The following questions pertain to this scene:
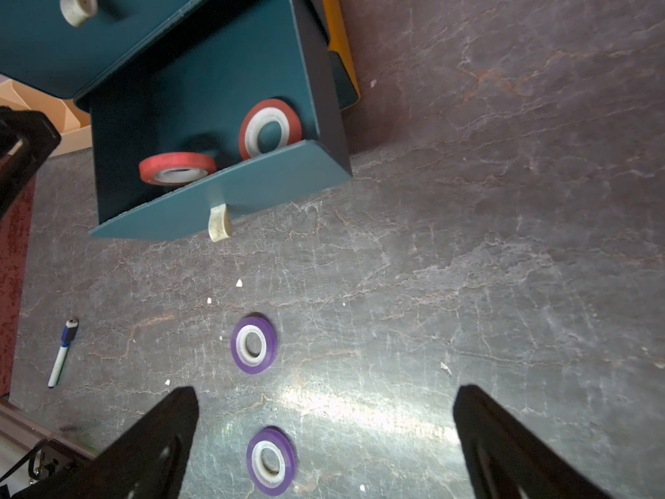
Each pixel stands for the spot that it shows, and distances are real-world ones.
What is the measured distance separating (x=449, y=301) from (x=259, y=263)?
193mm

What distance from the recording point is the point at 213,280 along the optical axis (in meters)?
0.33

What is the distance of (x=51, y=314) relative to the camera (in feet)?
1.50

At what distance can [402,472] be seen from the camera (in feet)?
0.79

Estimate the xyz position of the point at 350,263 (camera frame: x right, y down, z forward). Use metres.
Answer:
(0.017, 0.012, 0.269)

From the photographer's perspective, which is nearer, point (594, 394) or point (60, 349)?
point (594, 394)

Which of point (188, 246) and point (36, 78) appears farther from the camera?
point (188, 246)

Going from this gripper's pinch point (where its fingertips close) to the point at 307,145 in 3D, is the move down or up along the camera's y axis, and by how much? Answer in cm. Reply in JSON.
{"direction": "up", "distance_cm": 9.6}

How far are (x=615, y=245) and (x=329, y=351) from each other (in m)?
0.23

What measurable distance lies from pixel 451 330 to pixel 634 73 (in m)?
0.21

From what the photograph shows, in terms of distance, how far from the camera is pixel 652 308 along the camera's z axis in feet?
0.63

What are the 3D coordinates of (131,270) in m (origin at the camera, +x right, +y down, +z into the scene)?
(-0.287, 0.027, 0.388)

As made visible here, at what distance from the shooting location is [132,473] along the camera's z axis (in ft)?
0.21

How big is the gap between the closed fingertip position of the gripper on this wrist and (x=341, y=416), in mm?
193

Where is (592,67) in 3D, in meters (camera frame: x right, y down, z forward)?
(0.191, -0.125, 0.212)

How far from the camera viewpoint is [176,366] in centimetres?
34.2

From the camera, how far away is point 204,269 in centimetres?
33.7

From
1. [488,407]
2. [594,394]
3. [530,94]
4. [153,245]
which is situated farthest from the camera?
[153,245]

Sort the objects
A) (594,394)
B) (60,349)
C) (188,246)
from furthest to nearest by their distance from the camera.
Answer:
(60,349)
(188,246)
(594,394)

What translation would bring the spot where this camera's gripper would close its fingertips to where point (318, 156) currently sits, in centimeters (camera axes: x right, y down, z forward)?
(-0.4, -9.5, 5.2)

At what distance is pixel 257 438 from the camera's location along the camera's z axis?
285 mm

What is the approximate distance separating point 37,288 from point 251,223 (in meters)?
0.48

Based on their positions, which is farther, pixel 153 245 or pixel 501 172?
pixel 153 245

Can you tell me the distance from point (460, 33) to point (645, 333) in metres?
0.25

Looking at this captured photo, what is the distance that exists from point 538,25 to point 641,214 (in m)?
0.15

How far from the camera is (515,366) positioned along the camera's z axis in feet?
0.71

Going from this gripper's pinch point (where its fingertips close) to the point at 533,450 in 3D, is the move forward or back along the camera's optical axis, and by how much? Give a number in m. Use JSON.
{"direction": "back", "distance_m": 0.028}
